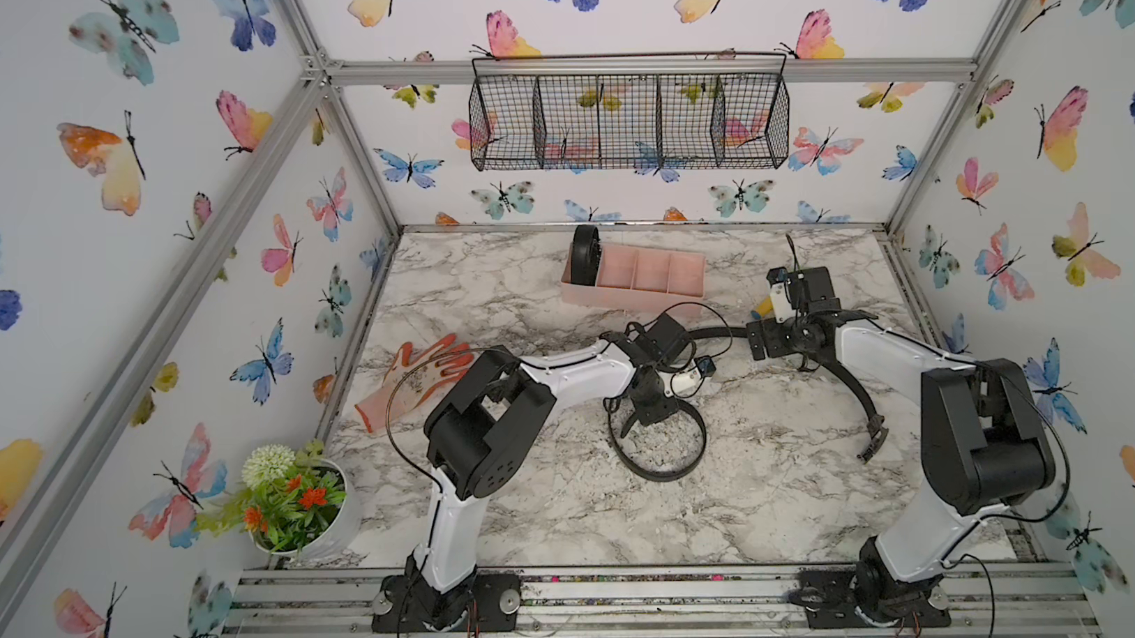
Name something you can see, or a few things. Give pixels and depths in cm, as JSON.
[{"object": "aluminium base rail", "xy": [724, 600], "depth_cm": 76.6}]
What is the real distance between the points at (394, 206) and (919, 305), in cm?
120.4
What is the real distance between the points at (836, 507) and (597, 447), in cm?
39.7
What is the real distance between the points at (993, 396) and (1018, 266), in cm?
49.3
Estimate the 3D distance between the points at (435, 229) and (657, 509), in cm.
81.8
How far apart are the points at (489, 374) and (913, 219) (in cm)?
108.5
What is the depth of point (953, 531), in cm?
54.2
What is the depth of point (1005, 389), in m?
0.50
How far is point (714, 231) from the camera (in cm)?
123.2
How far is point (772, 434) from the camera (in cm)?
91.9
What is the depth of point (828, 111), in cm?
104.1
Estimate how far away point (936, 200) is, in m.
1.18
